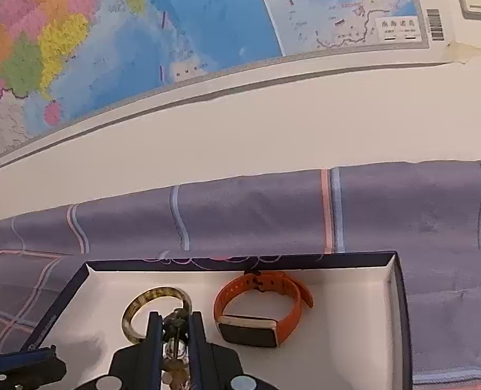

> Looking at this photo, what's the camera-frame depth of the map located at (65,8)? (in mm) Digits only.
264
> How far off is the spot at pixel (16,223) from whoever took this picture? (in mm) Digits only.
460
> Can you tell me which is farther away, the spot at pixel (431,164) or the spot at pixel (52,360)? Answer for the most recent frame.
spot at pixel (431,164)
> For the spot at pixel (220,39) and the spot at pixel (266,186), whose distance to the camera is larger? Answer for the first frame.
spot at pixel (266,186)
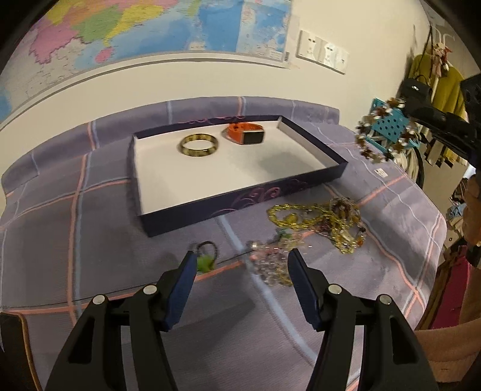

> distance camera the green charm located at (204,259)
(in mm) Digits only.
150
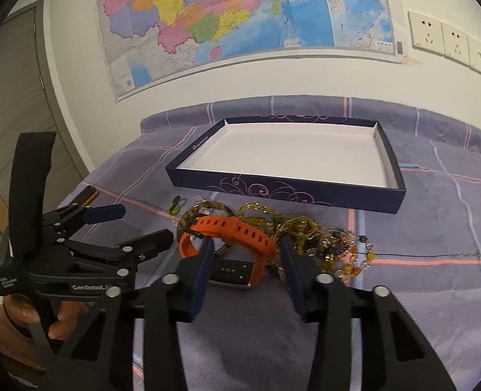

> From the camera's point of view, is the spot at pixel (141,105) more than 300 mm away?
Yes
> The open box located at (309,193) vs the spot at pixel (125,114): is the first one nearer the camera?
Yes
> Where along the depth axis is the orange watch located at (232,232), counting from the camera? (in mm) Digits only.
115
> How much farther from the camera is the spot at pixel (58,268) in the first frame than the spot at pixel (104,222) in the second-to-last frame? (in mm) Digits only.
189
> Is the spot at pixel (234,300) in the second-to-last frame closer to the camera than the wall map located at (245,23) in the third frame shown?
Yes
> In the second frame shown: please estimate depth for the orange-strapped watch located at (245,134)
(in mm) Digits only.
284
